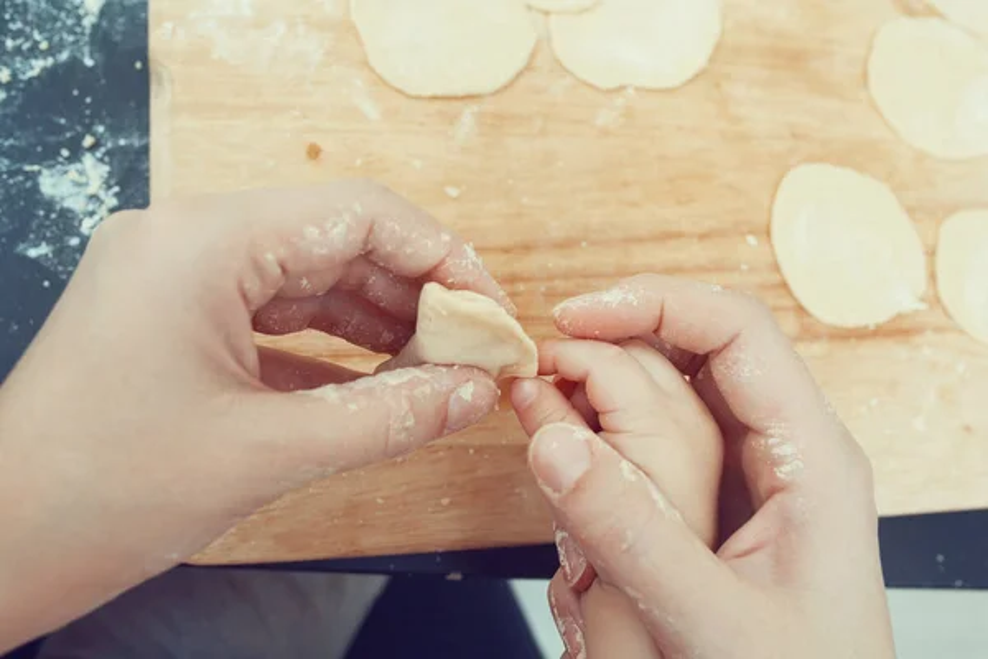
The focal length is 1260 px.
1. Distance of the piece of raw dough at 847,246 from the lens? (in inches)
20.4 inches
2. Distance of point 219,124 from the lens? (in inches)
19.1 inches
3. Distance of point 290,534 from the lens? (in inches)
18.2 inches
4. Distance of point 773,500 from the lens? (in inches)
16.0 inches
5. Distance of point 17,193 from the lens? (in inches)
20.1 inches
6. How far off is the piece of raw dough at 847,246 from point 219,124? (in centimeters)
25.6 centimeters
